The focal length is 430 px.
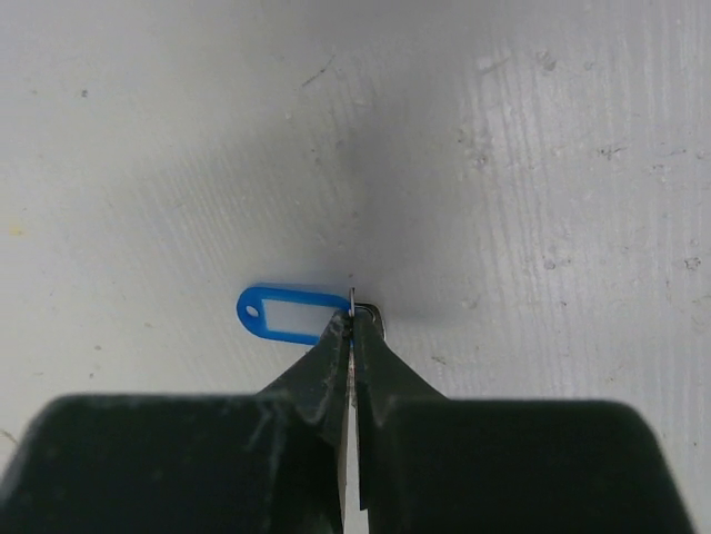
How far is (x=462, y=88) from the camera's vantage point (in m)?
0.129

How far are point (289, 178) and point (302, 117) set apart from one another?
20mm

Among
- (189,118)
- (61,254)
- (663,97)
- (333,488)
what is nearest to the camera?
(333,488)

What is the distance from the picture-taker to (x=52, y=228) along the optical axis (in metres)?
0.166

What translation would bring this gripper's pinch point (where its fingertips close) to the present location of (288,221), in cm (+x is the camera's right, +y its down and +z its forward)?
(-2.3, -3.5, 0.3)

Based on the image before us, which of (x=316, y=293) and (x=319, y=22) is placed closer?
(x=319, y=22)

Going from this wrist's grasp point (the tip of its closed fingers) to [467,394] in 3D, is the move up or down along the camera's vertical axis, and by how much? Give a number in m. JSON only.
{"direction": "down", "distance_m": 0.031}

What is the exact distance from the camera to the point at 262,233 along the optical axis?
155 mm

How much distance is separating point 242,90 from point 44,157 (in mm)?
81

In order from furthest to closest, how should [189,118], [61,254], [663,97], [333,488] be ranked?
[61,254] → [189,118] → [663,97] → [333,488]

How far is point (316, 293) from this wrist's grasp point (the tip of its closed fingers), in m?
0.021

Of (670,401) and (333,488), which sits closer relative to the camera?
(333,488)

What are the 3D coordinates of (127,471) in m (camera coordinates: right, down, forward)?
(-0.016, 0.014, 0.030)

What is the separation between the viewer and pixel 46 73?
144 mm

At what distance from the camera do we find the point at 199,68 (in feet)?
0.449

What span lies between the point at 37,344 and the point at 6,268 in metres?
0.036

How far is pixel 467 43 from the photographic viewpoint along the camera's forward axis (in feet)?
0.408

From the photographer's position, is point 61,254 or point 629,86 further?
point 61,254

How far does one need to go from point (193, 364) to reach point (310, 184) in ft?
0.309

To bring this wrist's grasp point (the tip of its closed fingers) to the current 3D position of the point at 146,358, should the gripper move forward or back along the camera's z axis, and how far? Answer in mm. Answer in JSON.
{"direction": "forward", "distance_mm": 35}

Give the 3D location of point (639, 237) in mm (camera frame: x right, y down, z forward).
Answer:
(91, -11, 138)

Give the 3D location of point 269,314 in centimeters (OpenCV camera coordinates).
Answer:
(-3.4, 1.7, 16.8)

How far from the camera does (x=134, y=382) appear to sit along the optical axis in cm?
19.1

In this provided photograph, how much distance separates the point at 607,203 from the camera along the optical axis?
136 millimetres

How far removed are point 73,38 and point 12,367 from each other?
150 mm

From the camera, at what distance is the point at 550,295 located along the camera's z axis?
0.492ft
